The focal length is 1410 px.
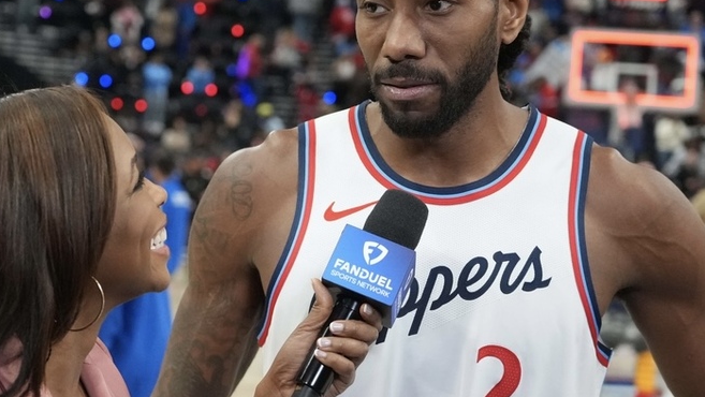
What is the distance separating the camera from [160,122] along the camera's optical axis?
58.1ft

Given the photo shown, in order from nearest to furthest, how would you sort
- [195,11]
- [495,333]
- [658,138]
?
1. [495,333]
2. [658,138]
3. [195,11]

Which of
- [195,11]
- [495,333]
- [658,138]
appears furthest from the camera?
[195,11]

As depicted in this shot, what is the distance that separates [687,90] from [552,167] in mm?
13616

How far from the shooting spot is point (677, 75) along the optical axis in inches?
612

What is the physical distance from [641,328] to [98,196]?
99 cm

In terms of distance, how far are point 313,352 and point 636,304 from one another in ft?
2.36

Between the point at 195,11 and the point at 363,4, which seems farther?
the point at 195,11

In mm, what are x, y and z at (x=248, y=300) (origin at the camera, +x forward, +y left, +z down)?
(2313, 171, 169)

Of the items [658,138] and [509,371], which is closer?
[509,371]

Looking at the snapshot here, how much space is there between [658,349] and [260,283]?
2.15 feet

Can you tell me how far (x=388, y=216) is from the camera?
6.33ft

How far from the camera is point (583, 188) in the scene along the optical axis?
2.23m

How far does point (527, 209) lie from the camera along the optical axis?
2.20m

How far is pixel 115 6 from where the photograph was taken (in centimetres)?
1942

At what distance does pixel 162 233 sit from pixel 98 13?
17.9 metres

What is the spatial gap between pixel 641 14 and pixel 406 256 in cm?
1652

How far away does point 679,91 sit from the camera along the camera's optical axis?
1539 cm

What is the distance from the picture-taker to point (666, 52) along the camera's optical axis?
15757mm

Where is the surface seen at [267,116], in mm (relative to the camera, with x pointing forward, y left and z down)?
(17622, 1062, -1028)

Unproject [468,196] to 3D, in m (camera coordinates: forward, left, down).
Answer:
(2.20, -0.18, 0.00)

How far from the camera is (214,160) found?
1658cm

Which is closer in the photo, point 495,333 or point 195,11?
point 495,333
